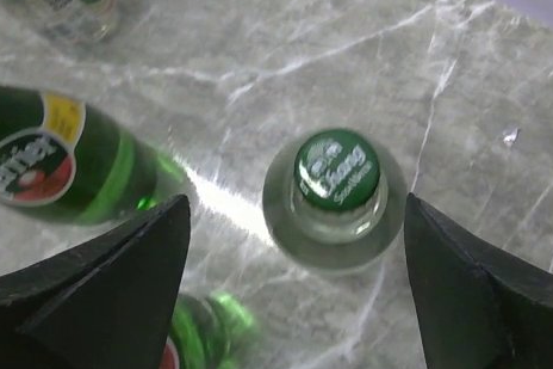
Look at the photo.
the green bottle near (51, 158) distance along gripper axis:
4.5 centimetres
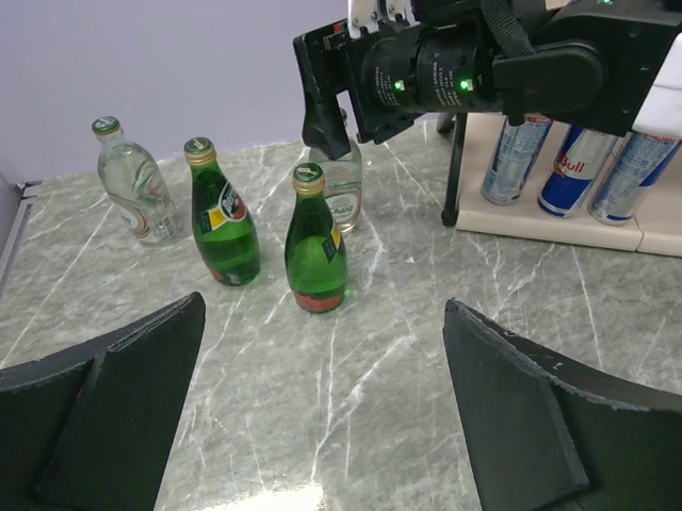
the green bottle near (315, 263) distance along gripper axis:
17.7 centimetres
